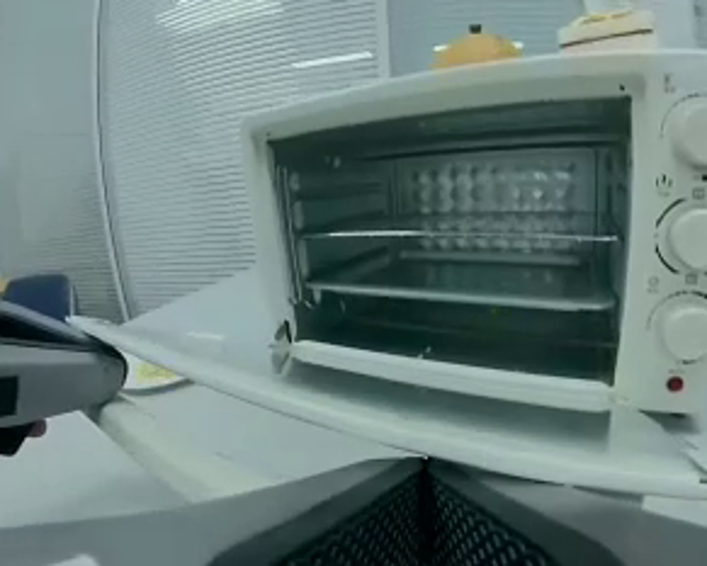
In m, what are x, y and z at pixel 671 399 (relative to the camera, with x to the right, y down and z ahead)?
(0.221, 0.085, 0.191)

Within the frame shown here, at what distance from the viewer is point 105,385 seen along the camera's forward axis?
188 mm

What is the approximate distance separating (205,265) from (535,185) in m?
1.062

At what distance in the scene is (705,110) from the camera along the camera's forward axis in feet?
0.437

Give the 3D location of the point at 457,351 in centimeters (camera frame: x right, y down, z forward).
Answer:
(10.0, 6.7, 34.2)

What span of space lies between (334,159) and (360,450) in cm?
31.7

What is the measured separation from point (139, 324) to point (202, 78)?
2.638 feet

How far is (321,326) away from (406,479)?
33.4 centimetres

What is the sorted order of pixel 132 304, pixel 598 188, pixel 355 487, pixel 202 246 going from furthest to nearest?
pixel 132 304
pixel 202 246
pixel 598 188
pixel 355 487

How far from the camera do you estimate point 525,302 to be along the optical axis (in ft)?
0.888

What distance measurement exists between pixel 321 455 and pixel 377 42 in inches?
37.76

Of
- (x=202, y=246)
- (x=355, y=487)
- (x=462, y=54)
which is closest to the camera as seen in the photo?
(x=355, y=487)

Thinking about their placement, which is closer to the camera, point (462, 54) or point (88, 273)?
point (462, 54)

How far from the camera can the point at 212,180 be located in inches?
43.76

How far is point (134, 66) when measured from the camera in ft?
3.609

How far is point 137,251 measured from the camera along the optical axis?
1284mm

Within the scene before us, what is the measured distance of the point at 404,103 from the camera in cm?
25.8

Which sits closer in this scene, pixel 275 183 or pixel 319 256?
pixel 275 183

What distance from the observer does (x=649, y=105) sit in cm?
16.2

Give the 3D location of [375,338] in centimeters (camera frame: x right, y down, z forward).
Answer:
(2.3, 6.2, 40.2)

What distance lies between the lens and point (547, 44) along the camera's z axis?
730mm

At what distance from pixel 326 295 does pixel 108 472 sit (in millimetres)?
277
